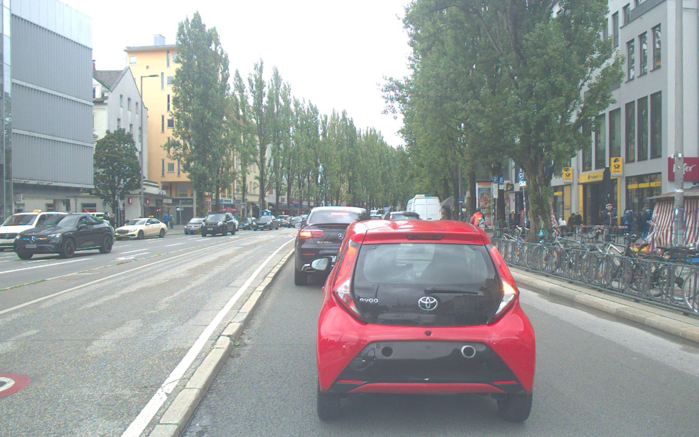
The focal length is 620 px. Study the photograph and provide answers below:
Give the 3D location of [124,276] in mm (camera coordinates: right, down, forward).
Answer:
(-5047, 1250, 13831)

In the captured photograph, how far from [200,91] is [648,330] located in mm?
69858

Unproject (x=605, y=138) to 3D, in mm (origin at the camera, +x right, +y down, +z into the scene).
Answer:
(17207, -5086, 41410)

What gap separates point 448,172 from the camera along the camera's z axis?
54.2m

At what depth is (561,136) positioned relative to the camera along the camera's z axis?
27.9 m

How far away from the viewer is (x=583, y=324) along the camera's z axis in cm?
879

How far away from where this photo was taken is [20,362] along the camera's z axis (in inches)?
238

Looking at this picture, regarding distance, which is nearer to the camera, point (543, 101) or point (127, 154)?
point (543, 101)

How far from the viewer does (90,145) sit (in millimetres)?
61455

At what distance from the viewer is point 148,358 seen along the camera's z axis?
20.4 ft

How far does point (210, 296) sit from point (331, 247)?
2750 mm

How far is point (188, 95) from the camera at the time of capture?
249 feet

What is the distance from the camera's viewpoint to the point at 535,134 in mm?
28259

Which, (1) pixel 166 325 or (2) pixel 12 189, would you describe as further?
(2) pixel 12 189

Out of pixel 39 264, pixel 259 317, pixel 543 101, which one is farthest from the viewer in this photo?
pixel 543 101

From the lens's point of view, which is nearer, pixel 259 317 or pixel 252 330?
pixel 252 330

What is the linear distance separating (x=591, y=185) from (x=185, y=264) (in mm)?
34119

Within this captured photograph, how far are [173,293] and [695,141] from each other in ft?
105

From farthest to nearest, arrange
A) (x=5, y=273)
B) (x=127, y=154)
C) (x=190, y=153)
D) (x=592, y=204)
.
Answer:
(x=190, y=153) > (x=127, y=154) > (x=592, y=204) > (x=5, y=273)

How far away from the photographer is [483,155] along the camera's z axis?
31.9 meters

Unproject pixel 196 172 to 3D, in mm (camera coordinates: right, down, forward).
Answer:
(-18377, -5304, 74078)

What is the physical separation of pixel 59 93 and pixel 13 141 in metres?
15.2

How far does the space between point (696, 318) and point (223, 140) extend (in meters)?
73.9
